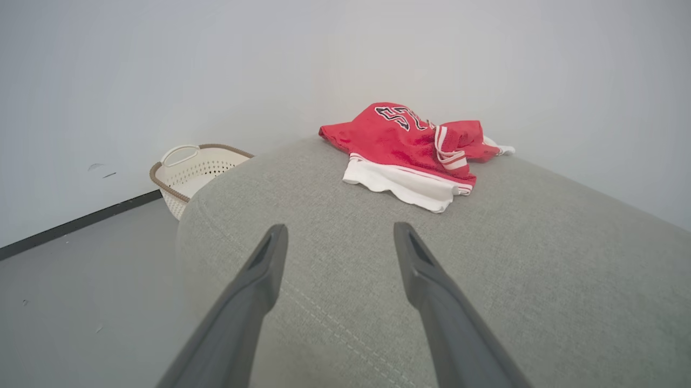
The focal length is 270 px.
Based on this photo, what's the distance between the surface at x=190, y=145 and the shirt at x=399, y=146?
Roughly 26.4 in.

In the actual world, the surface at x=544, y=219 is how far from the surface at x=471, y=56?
Roughly 19.2 in.

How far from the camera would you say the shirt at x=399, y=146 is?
Roughly 15.1 in.

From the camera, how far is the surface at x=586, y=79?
Roughly 21.2 in.

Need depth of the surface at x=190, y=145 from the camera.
Roughly 31.0 in.

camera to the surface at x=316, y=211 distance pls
Roughly 12.1 in.

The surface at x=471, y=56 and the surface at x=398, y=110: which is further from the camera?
The surface at x=471, y=56.

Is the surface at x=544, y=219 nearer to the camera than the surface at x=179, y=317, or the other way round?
The surface at x=544, y=219.

